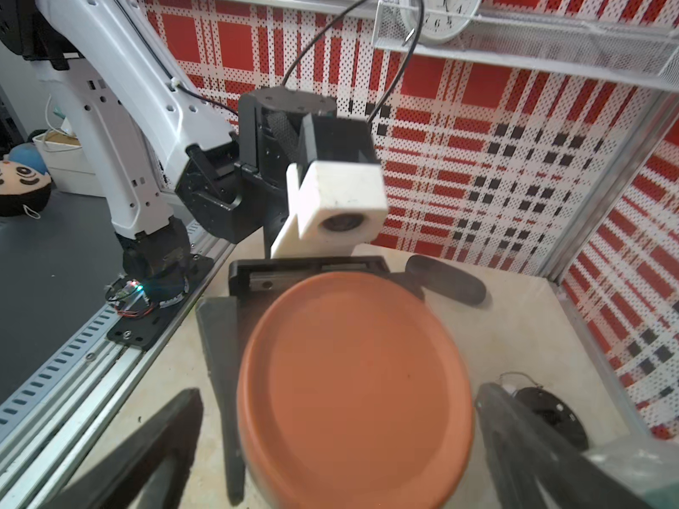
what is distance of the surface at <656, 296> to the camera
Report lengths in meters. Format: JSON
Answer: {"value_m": 0.474}
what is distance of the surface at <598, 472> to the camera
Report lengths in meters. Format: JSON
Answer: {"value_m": 0.063}
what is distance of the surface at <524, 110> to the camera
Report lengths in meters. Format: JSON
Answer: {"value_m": 0.527}
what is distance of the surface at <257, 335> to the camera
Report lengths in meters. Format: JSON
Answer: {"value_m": 0.109}
